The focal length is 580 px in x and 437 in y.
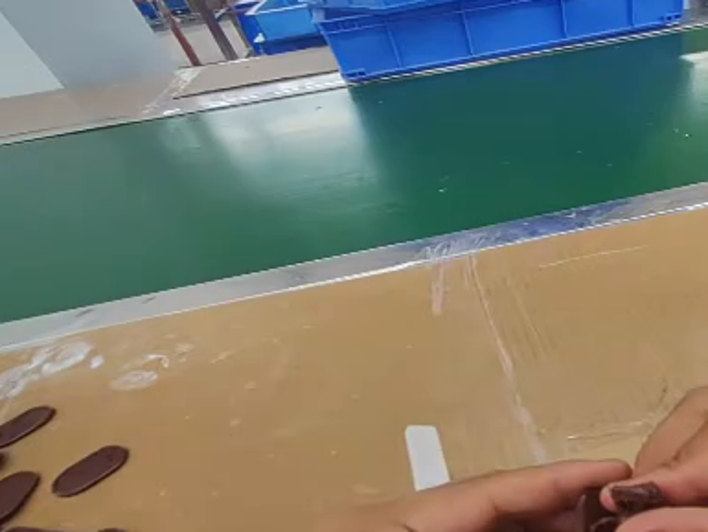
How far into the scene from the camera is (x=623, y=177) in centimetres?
125.2

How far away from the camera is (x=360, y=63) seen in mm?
913

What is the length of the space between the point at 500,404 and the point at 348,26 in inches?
31.88

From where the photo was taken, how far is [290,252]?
5.102ft

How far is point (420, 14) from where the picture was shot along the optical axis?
2.776 feet

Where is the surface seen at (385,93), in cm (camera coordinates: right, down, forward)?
(6.5, -44.4, 112.7)

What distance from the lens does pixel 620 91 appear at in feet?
3.42

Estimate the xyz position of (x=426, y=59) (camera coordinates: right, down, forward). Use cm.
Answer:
(11.5, -43.7, 90.6)

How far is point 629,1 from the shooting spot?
83.7 cm

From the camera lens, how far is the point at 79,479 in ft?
1.14

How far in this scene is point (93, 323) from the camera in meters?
0.49

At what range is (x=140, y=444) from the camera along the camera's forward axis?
14.03 inches

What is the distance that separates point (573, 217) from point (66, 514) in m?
0.38

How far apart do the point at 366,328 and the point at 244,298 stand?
117 mm

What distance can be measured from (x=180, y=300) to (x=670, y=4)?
0.95 meters

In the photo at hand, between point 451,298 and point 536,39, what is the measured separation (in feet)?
2.51

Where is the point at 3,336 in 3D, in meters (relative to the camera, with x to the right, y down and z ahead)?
(-0.250, 0.068, 0.525)
